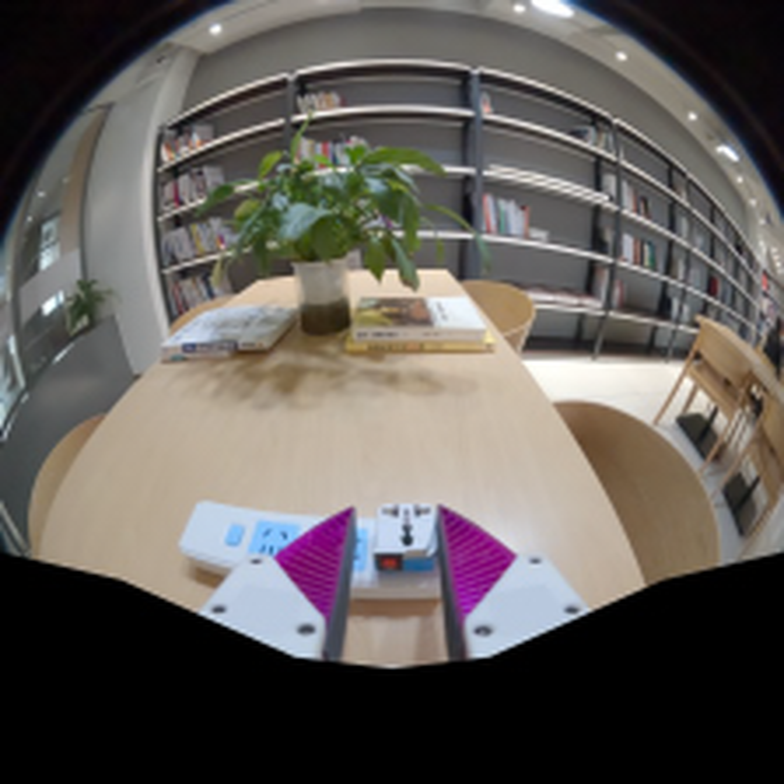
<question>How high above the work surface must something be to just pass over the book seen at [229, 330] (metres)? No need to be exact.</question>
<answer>roughly 0.03 meters</answer>
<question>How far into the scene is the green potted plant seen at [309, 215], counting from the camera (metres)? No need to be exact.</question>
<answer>roughly 0.32 meters</answer>
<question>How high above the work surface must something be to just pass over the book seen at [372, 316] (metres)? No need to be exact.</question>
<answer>roughly 0.04 meters</answer>
